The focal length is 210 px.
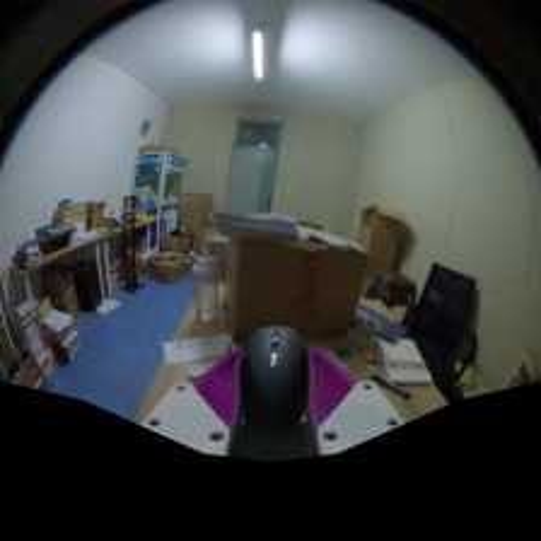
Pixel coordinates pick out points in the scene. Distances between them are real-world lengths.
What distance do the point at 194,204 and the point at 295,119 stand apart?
2513 millimetres

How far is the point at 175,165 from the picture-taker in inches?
121.21

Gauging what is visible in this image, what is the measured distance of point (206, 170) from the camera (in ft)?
11.548

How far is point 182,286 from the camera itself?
2.572 m

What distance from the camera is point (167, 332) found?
1.656m

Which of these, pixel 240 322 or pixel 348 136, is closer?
pixel 240 322

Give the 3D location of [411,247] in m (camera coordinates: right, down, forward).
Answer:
(1.568, -0.250, 1.963)

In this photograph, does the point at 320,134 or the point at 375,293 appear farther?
the point at 320,134

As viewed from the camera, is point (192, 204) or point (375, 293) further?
point (192, 204)

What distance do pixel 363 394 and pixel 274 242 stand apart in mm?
473

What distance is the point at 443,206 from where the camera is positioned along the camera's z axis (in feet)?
4.715

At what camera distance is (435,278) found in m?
1.199

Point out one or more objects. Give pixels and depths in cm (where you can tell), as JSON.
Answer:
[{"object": "floor", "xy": [121, 346], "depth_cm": 130.2}, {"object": "ceiling light", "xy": [257, 51]}, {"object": "door", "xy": [257, 170], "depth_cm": 352.6}, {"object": "mouse", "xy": [274, 368]}, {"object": "office chair", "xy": [443, 320], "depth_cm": 109.0}, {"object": "walls", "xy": [85, 146]}]

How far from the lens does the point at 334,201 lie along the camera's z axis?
12.198 ft

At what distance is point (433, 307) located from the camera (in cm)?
117.3

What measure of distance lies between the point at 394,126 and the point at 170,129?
162.41 inches

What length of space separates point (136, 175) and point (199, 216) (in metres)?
1.440

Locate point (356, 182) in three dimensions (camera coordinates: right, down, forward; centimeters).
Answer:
(165.3, -169.7, 361.0)
